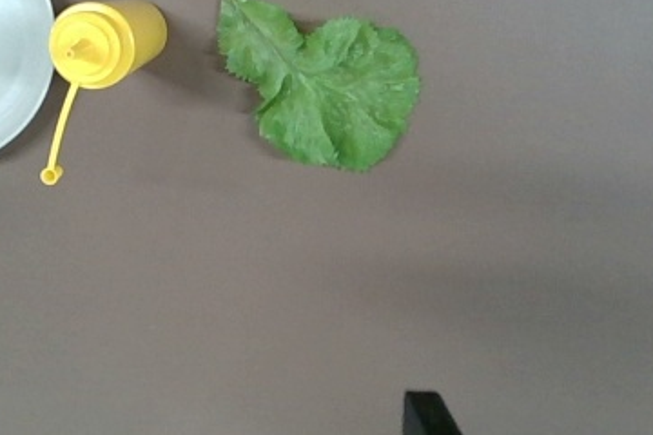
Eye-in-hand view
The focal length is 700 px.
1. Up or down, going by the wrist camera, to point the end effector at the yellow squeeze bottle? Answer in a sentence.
In the wrist camera frame, the gripper points at the yellow squeeze bottle by going up.
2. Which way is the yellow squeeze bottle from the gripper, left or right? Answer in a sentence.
To bring the tool in line with the yellow squeeze bottle, nudge it left.
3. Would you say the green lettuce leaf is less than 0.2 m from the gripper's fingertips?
No
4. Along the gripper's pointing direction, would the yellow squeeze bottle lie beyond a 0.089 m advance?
Yes
